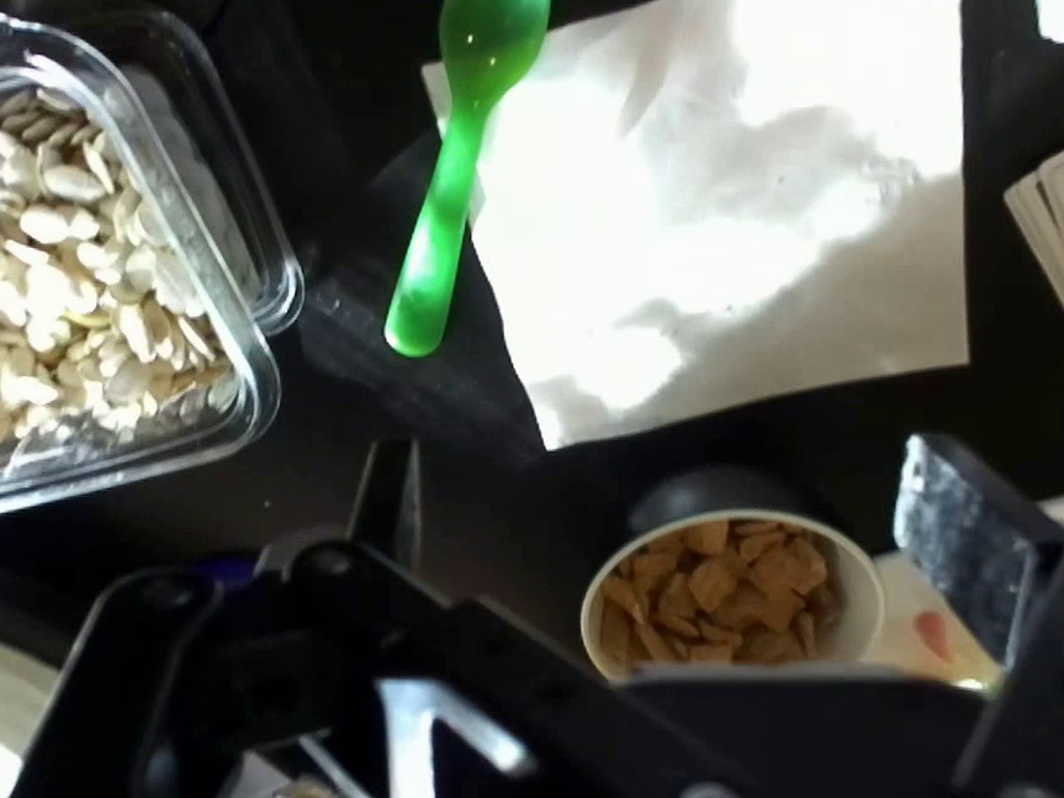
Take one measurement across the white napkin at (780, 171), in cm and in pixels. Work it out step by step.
True size: about 16.8 cm
Endpoints: (472, 237), (961, 133)
Size in pixels = sqrt((961 - 472)^2 + (237 - 133)^2) = 500 px
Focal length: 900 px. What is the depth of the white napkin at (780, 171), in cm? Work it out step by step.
Distance = focal length * true size / size in pixels = 900 * 16.8 / 500 = 30.2 cm
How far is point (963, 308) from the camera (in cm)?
33.3
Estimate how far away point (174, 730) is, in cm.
8.6
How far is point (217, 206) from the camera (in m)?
0.32
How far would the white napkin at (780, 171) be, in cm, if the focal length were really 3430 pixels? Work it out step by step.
Distance = focal length * true size / size in pixels = 3430 * 16.8 / 500 = 115.2 cm
